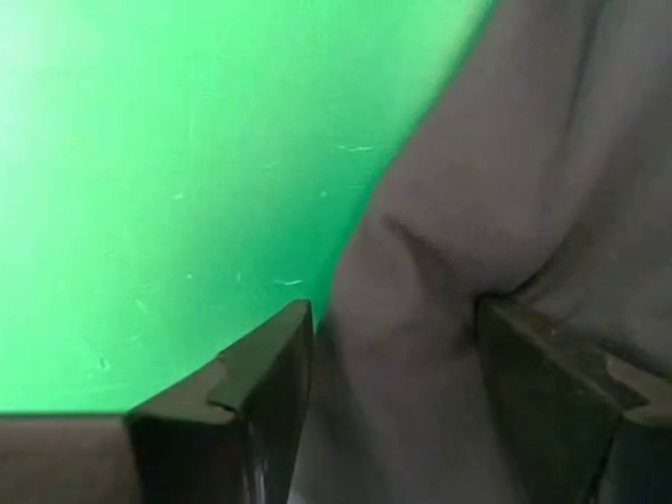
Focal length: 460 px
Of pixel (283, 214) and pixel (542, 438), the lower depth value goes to pixel (542, 438).
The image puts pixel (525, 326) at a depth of 8.7 centimetres.
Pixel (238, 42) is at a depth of 9.4 centimetres.
